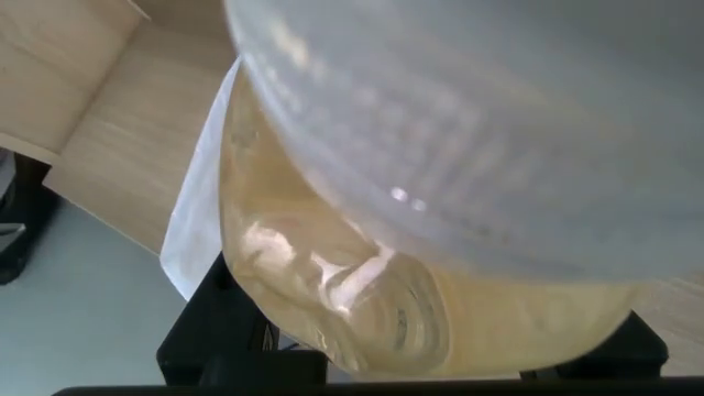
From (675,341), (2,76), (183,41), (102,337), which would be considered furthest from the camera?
(102,337)

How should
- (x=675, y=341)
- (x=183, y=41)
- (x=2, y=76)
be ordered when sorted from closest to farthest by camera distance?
1. (x=675, y=341)
2. (x=2, y=76)
3. (x=183, y=41)

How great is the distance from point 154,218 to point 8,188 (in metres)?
1.35

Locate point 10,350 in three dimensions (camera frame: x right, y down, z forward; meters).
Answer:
(-1.336, 0.608, 1.381)

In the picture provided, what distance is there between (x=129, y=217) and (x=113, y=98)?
248mm

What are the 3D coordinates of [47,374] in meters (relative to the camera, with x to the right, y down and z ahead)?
(-1.129, 0.666, 1.308)

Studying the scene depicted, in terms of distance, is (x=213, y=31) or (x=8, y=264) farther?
(x=8, y=264)

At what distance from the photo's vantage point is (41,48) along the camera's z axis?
0.52 metres

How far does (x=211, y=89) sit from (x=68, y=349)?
4.471 feet

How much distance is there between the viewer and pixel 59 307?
4.578 ft

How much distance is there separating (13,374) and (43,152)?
1.32 metres

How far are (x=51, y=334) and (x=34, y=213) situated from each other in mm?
495

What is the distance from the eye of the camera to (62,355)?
4.336ft

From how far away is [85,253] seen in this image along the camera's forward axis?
4.810 ft

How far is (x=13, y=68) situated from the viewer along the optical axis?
507 mm

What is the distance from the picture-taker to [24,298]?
1.46 meters

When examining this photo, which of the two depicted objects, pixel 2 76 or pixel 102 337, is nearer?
pixel 2 76

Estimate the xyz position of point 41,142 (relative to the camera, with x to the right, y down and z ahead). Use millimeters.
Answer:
(-498, -84, 566)

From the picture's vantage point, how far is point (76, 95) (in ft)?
1.90

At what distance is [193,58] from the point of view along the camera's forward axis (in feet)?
1.95

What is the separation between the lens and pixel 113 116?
60.3 centimetres

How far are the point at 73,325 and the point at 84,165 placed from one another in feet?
3.74

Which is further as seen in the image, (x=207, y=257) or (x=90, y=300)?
(x=90, y=300)
